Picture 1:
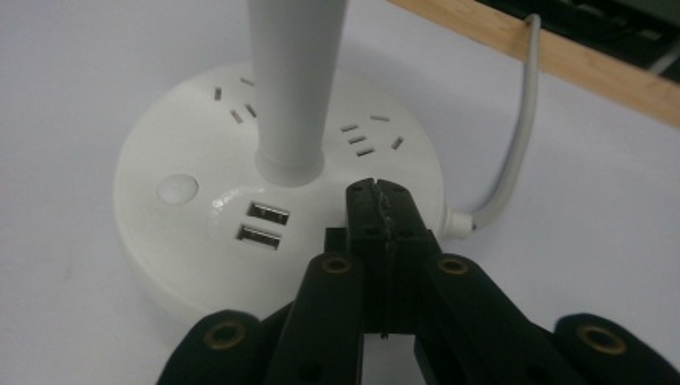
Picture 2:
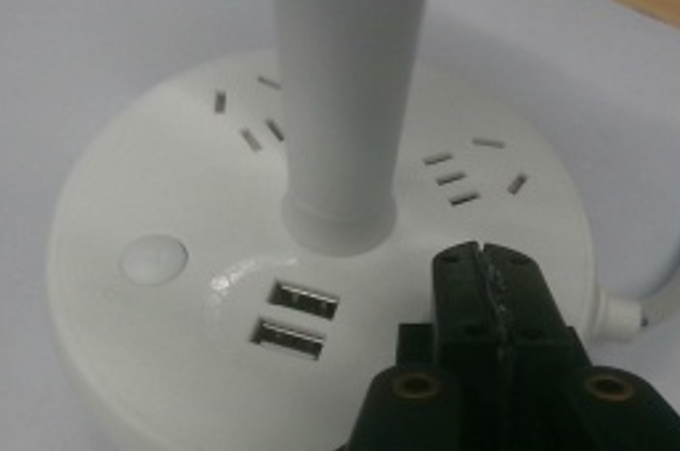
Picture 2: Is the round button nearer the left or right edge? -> left
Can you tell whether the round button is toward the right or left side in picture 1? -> left
